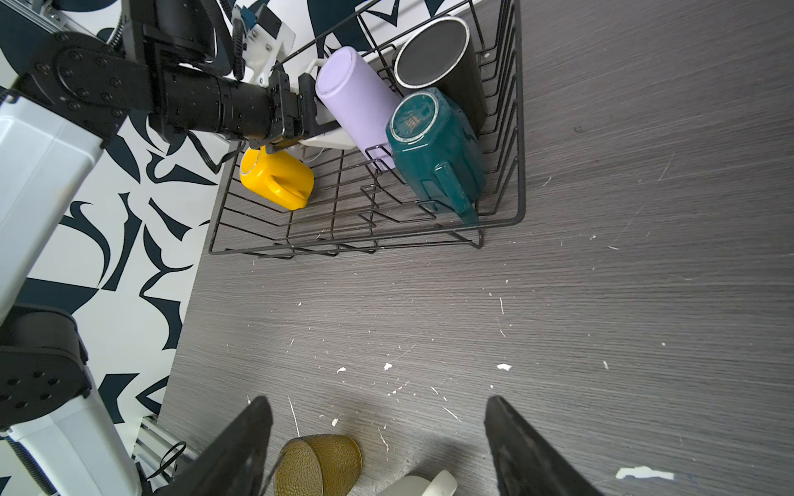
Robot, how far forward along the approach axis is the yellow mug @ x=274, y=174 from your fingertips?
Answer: About 36.0 cm
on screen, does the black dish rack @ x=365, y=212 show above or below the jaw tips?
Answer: Above
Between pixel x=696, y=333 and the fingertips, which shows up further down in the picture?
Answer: The fingertips
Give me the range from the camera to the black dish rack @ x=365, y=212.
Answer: About 42.8 cm
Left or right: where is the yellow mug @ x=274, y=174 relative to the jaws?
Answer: Left
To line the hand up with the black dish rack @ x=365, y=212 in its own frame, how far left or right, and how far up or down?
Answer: Left: 3.0 cm, then down: 5.5 cm
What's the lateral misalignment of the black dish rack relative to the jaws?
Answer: Left: 3.0 cm
